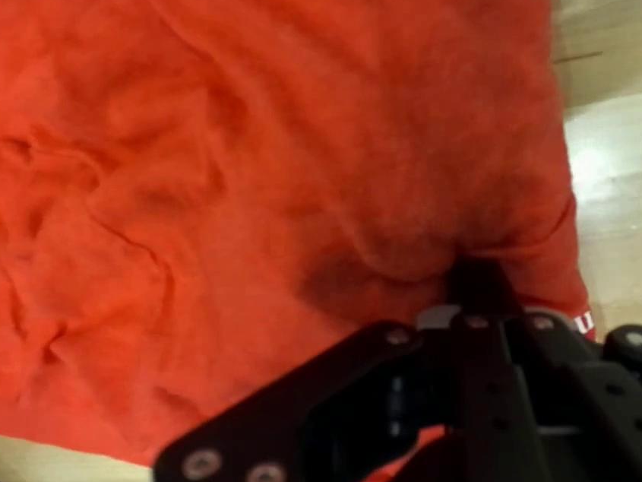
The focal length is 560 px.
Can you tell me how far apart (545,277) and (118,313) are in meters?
0.170

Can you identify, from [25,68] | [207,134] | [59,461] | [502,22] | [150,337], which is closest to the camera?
[502,22]

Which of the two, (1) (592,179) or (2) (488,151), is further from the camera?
(1) (592,179)

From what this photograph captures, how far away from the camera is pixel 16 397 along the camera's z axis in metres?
0.290

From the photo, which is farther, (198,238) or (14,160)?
(14,160)

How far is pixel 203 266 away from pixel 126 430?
9.9 cm

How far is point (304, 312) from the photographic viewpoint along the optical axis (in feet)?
0.627

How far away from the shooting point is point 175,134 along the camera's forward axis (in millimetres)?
198

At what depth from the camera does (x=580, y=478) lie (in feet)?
0.264

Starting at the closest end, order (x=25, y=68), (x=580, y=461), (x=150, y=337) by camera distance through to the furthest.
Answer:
1. (x=580, y=461)
2. (x=25, y=68)
3. (x=150, y=337)

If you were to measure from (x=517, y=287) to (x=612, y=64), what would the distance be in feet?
0.242

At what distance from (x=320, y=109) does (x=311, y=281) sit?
5.7 cm

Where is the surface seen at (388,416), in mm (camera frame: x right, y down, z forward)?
(15, 38, 121)

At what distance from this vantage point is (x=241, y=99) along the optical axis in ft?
0.599

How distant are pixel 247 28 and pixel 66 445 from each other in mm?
231

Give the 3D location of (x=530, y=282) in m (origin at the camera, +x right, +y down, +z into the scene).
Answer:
(0.064, 0.013, 0.164)

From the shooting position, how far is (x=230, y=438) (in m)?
0.090

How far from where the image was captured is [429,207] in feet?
0.551

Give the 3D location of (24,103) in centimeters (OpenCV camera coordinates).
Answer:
(-10.5, -5.0, 21.2)

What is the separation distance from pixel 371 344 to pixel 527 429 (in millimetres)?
39

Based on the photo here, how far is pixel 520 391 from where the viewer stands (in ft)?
0.302

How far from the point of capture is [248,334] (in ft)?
0.673

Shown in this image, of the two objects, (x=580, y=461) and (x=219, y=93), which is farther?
(x=219, y=93)
